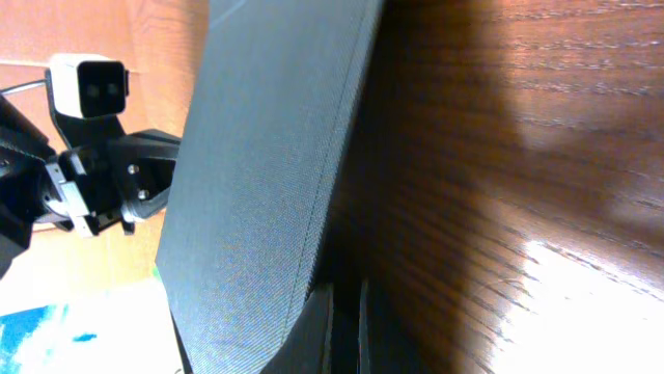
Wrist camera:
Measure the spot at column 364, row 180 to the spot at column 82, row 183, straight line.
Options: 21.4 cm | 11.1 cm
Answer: 21.4 cm
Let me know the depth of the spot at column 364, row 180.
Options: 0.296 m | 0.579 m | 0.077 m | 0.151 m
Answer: 0.151 m
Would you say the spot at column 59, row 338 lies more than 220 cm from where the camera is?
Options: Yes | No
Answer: No
